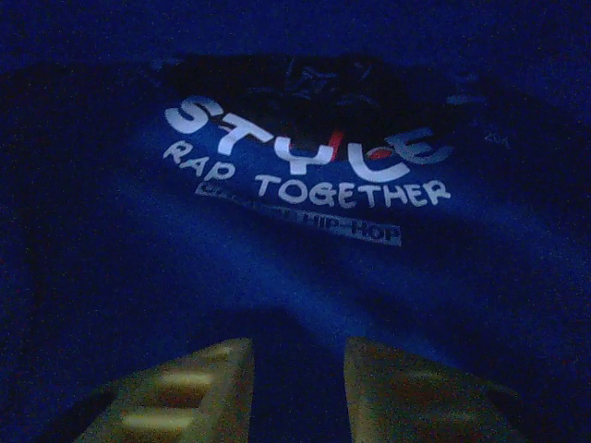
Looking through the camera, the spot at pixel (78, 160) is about 0.170 m away.
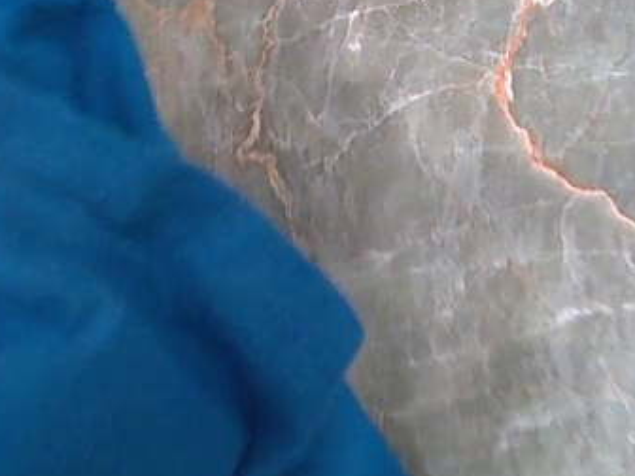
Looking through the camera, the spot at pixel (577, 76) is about 0.181 m away.
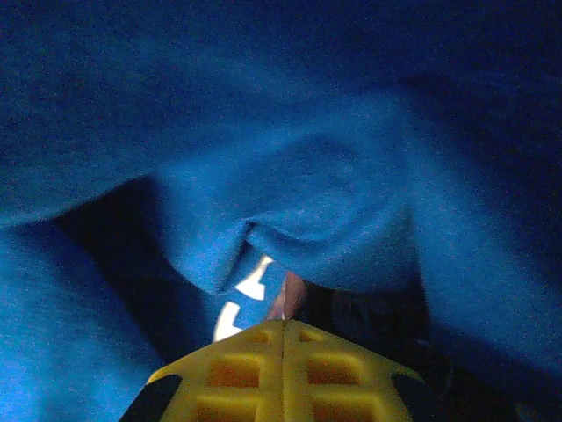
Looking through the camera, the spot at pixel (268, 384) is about 0.061 m away.
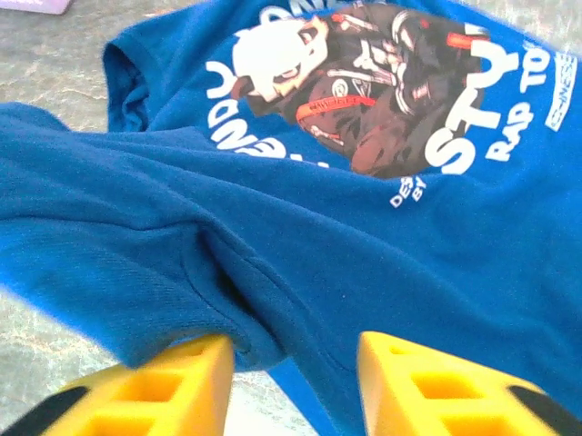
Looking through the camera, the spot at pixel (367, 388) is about 0.083 m away.
